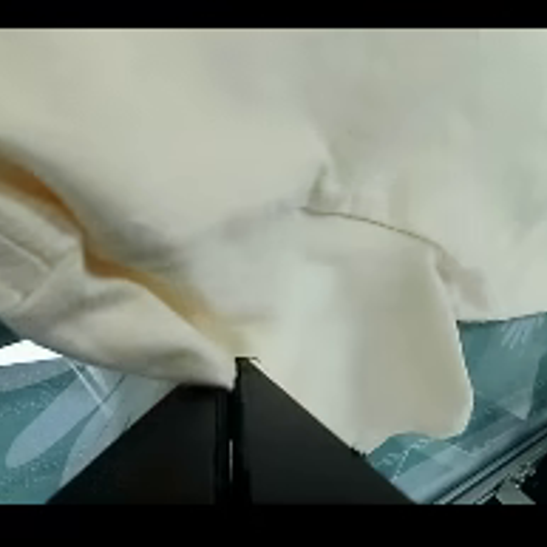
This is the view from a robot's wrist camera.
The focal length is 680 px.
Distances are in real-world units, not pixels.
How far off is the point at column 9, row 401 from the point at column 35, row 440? About 1.7 cm
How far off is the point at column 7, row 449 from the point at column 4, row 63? About 8.9 cm
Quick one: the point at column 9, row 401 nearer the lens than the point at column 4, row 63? No
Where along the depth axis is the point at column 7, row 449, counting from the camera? About 15.7 cm
